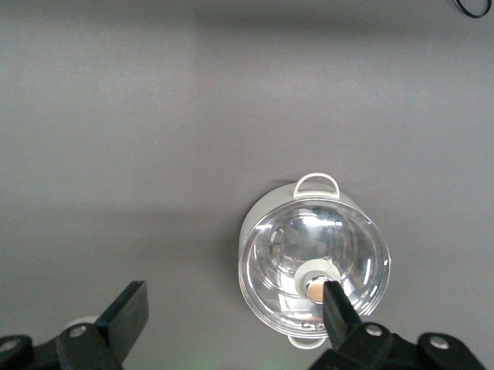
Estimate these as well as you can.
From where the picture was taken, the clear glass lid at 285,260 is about 0.581 metres away.
